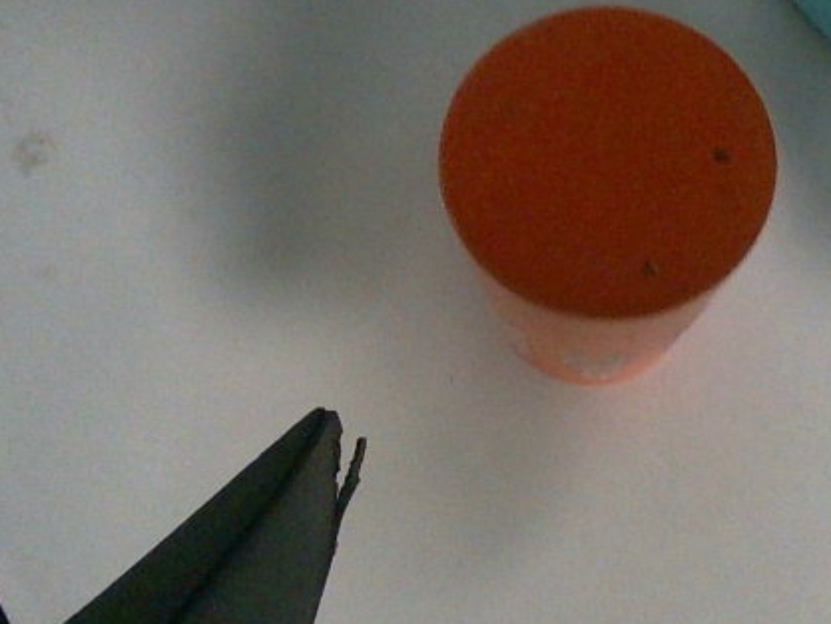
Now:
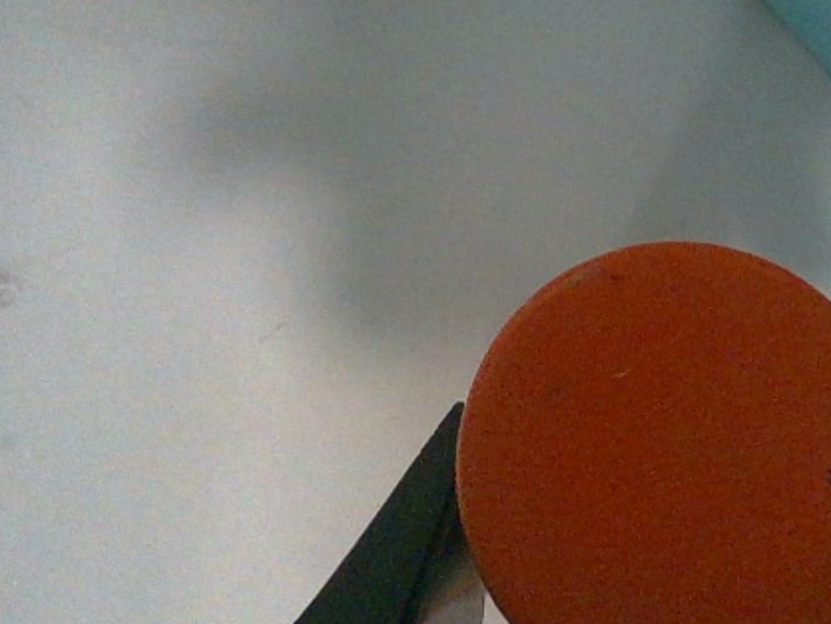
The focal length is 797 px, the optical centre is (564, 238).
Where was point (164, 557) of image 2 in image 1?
[180, 360]
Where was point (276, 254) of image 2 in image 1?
[271, 115]
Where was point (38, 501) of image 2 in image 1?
[73, 318]
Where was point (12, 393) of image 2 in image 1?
[49, 232]
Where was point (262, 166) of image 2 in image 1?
[258, 45]
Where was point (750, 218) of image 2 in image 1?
hidden
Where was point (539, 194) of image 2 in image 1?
hidden
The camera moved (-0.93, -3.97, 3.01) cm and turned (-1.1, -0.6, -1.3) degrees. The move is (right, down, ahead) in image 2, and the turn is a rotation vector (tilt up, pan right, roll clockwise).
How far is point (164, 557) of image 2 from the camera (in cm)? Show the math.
In image 1: (180, 360)
Lens distortion: small
Corrected for the turn = (180, 360) rotated by (1.1, 0.6, 1.3) degrees = (189, 335)
Parallax in y = 335 - 557 = -222 px
Pixels from centre = 335 - 238 = 97 px
Depth = (focal length * move down - pixels from centre * move ahead) / parallax = (797 * (-3.97) - 97 * 3.01) / (-222) = (-3164.09 - 291.97) / (-222) = -3456.06 / (-222) = 15.6 cm
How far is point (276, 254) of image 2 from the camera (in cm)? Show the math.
In image 1: (271, 115)
Lens distortion: small
Corrected for the turn = (271, 115) rotated by (1.1, 0.6, 1.3) degrees = (283, 93)
Parallax in y = 93 - 254 = -161 px
Pixels from centre = 93 - 238 = -145 px
Depth = (focal length * move down - pixels from centre * move ahead) / parallax = (797 * (-3.97) - (-145) * 3.01) / (-161) = (-3164.09 - (-436.45)) / (-161) = -2727.64 / (-161) = 16.9 cm
